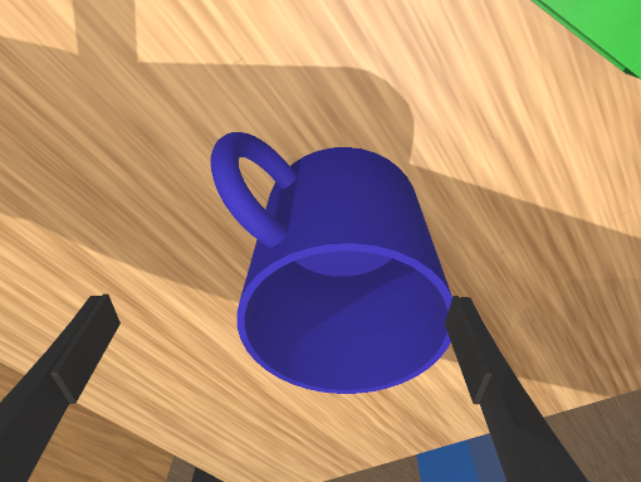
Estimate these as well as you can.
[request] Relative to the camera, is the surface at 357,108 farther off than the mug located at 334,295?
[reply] No.
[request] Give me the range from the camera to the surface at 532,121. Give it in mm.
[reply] Approx. 178 millimetres.
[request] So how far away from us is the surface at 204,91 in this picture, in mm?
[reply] Approx. 175 millimetres.
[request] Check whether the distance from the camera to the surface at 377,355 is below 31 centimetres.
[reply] Yes.
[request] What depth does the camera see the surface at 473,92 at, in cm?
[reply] Approx. 17.2 centimetres.
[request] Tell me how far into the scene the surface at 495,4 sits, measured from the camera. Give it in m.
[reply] Approx. 0.152 metres.
